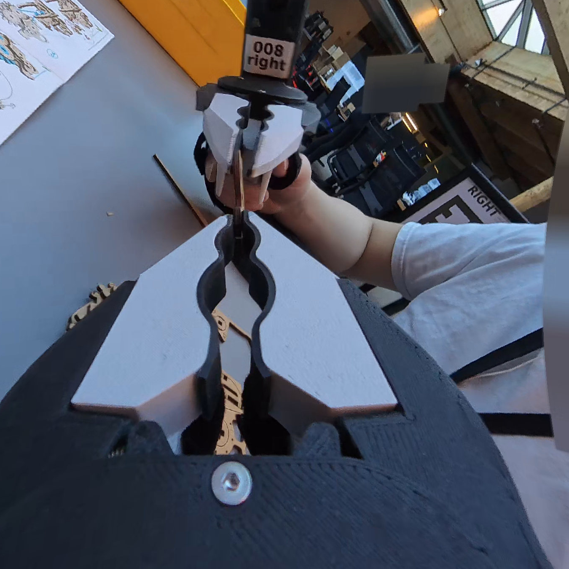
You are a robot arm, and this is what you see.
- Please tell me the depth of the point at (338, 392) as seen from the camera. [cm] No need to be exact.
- Roughly 7 cm.
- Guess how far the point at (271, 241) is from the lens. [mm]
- Roughly 112 mm.
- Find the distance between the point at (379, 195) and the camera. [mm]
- Around 2507 mm.
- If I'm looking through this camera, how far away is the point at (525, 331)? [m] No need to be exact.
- It's roughly 0.35 m from the lens.
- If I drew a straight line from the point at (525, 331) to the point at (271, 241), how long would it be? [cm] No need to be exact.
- Best guess: 33 cm.
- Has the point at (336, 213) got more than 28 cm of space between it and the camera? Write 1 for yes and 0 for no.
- 1
